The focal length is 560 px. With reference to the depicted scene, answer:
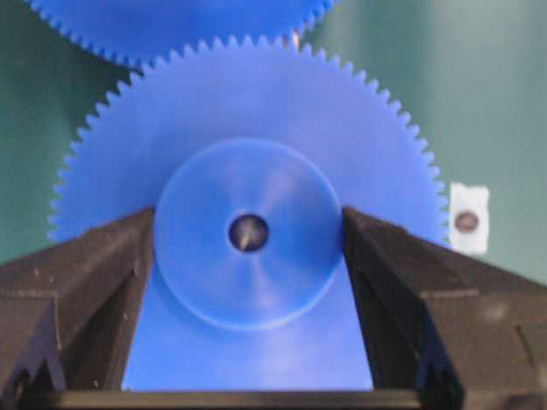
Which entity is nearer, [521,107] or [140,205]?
[140,205]

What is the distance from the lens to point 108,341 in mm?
131

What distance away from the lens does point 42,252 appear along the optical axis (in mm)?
115

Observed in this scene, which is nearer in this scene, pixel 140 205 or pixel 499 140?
pixel 140 205

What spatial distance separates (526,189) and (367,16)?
3.92 inches

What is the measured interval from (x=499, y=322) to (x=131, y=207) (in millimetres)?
103

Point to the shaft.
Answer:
(248, 231)

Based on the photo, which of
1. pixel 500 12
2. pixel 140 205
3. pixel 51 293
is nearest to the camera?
pixel 51 293

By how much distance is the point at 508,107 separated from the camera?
232mm

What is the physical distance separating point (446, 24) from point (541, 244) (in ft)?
0.337

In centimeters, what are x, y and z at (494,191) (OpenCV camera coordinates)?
(9.4, -0.6, 23.9)

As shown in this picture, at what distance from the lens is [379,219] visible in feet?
0.492

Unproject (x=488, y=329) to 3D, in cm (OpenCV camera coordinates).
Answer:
(3.5, 2.0, 9.2)

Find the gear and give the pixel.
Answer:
(255,99)

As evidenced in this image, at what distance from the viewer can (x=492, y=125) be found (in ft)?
0.766

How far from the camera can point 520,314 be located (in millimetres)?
94

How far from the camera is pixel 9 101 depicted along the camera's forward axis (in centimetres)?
23.9

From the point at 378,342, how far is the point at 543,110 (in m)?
0.146

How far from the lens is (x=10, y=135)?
9.50 inches
